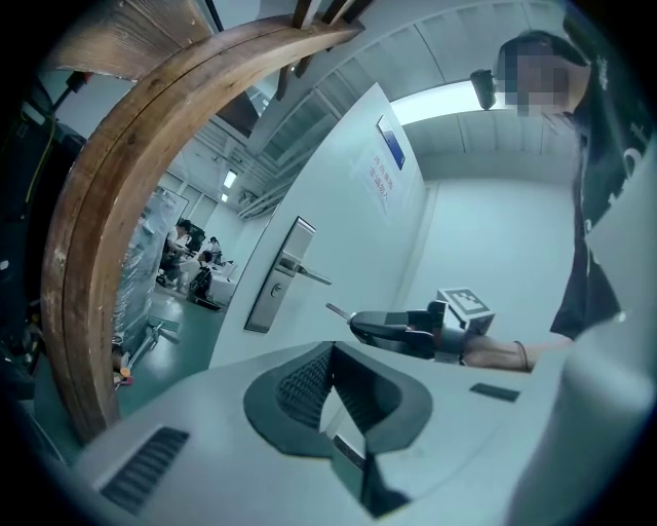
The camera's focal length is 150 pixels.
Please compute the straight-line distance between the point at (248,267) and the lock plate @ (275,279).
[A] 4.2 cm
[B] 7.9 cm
B
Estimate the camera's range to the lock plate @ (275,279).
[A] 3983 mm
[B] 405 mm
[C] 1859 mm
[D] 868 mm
B
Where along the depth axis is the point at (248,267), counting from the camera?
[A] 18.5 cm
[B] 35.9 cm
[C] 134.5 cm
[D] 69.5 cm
B
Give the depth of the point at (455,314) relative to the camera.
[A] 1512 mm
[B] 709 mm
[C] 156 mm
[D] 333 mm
C
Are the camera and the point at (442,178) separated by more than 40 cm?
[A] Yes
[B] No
A
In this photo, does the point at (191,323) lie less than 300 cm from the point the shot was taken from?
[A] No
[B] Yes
B
